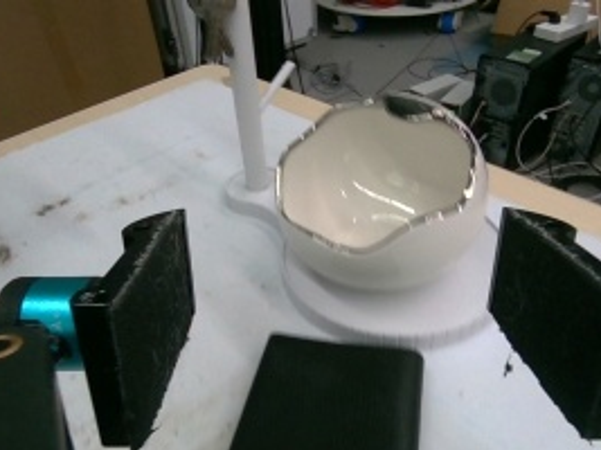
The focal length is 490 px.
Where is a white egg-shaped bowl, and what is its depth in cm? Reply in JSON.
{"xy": [381, 172], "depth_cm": 36.0}
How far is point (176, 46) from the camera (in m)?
1.971
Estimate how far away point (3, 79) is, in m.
1.639
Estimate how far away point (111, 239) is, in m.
0.414
